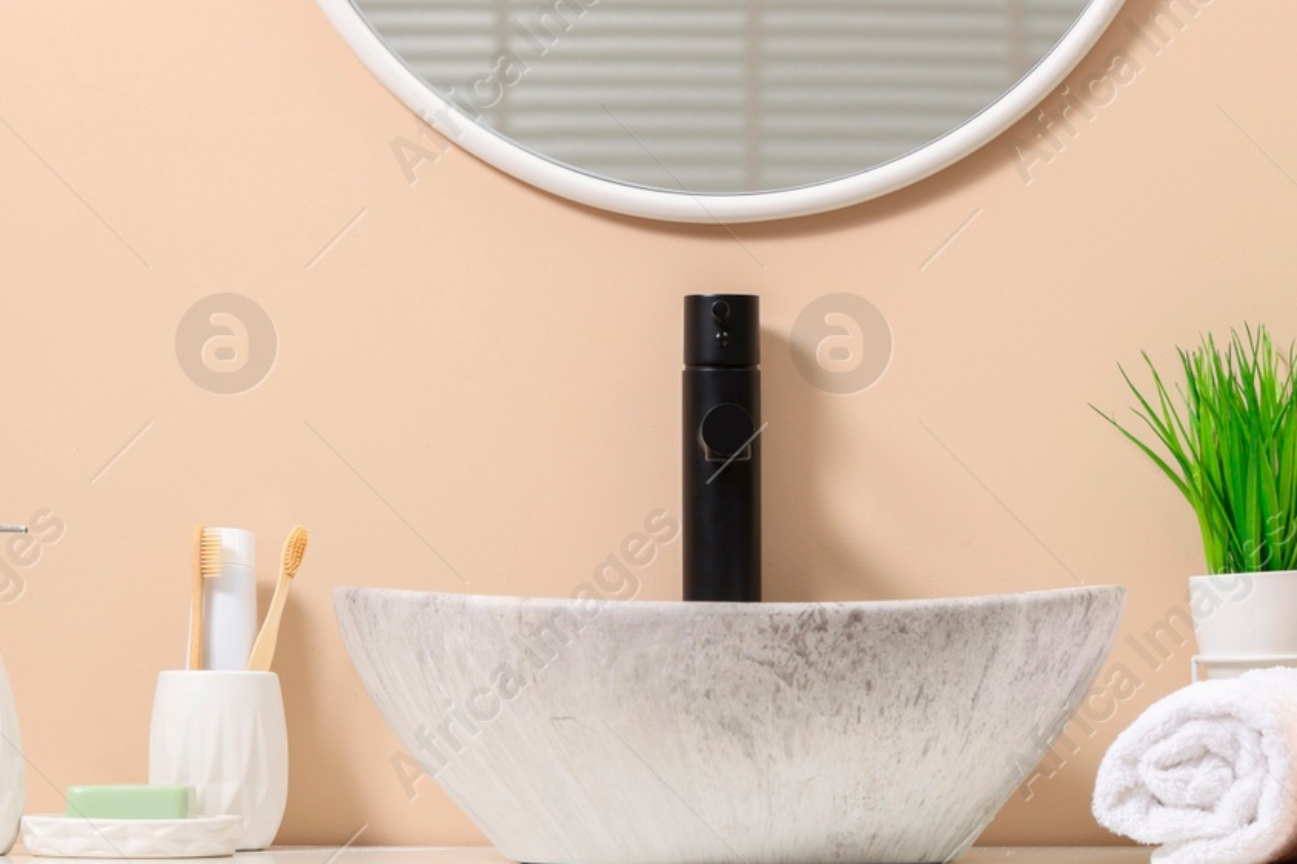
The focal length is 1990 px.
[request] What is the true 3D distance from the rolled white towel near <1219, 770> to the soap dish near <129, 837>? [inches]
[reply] It's about 22.0 in.
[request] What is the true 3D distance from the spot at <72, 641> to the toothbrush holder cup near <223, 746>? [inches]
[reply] It's about 6.6 in.
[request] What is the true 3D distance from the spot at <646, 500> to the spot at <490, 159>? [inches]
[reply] It's about 9.3 in.
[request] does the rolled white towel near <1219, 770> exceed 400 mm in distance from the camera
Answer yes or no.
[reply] Yes
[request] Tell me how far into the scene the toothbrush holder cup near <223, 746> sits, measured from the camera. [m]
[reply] The depth is 1.146 m.
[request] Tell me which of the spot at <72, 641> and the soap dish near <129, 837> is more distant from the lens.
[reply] the spot at <72, 641>
